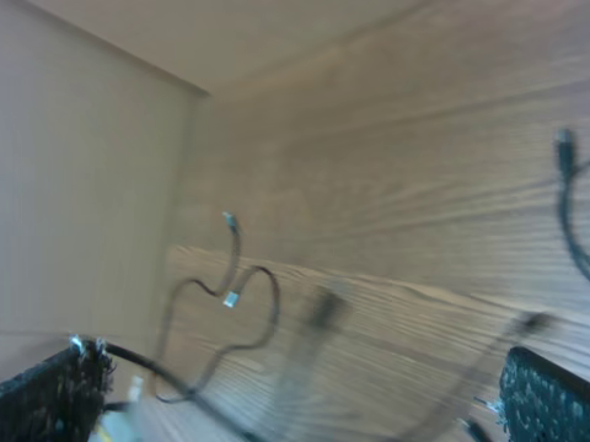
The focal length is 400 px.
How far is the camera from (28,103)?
81.8 centimetres

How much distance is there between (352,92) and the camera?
0.603 meters

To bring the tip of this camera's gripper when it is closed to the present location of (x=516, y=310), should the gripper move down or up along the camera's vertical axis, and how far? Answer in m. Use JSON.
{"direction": "down", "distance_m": 0.049}

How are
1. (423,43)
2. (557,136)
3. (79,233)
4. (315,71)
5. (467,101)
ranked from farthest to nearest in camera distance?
(79,233), (315,71), (423,43), (467,101), (557,136)

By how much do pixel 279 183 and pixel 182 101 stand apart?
489 millimetres

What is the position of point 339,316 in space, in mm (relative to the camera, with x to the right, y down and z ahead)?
(60, 126, 528)

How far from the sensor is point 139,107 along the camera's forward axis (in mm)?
961

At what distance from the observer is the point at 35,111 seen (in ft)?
2.703

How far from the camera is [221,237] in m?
0.800

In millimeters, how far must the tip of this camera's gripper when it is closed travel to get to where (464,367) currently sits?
358

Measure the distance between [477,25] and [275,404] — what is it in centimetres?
57.0

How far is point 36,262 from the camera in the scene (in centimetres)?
82.2

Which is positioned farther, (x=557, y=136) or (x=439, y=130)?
(x=439, y=130)

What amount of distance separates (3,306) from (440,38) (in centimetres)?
89.5

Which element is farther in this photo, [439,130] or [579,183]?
[439,130]

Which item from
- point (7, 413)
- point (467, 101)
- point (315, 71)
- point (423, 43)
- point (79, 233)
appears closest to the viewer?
point (7, 413)

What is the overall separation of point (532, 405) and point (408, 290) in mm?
387

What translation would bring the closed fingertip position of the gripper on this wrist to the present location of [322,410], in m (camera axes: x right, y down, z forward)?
(0.033, 0.212, 0.421)

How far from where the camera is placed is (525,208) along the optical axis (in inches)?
14.90

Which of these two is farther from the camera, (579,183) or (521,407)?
(579,183)

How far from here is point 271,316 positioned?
2.081ft

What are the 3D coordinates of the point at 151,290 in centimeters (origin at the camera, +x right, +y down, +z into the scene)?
(-34.4, 16.7, 97.4)

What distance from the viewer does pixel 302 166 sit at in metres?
0.653

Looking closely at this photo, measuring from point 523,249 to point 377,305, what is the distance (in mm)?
179

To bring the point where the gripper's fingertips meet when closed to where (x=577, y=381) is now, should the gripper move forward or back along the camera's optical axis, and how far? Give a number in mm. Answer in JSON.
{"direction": "back", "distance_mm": 23}

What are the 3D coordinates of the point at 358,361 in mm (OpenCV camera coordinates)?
(79, 174, 490)

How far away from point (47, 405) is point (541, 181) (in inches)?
16.40
